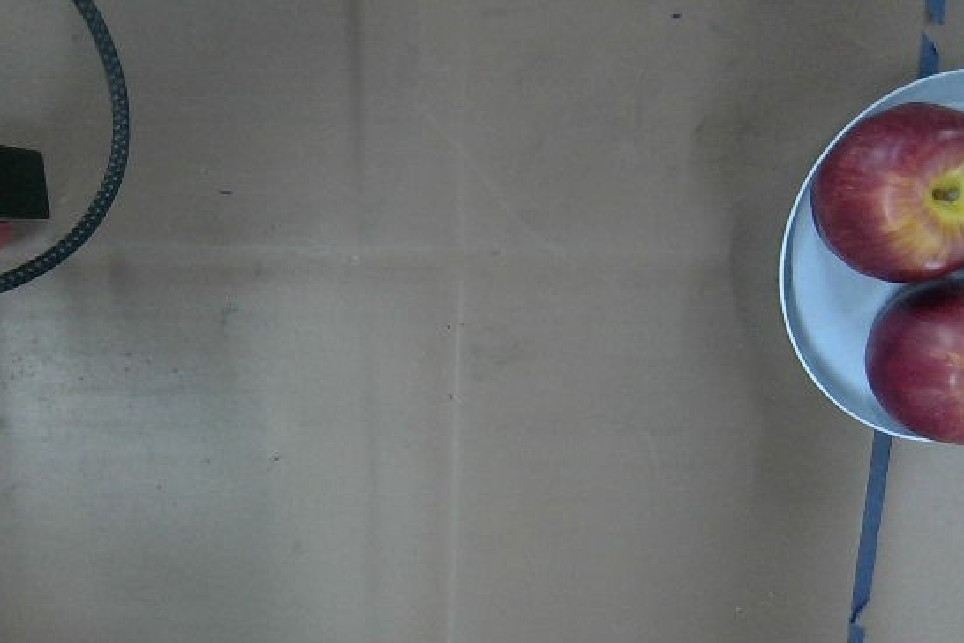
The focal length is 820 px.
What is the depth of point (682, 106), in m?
0.406
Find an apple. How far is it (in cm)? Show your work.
Pixel: (899, 191)
Edge pixels: (899, 106), (899, 281)
Apparent size = 281 - 106 = 175 px
Real size ≈ 7.6 cm
Distance from the camera = focal length · real size / apparent size = 820 · 7.6 / 175 = 35.6 cm
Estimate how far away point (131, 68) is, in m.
0.401
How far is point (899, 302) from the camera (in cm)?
40.0
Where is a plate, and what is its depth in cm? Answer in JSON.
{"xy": [832, 304], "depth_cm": 41.8}
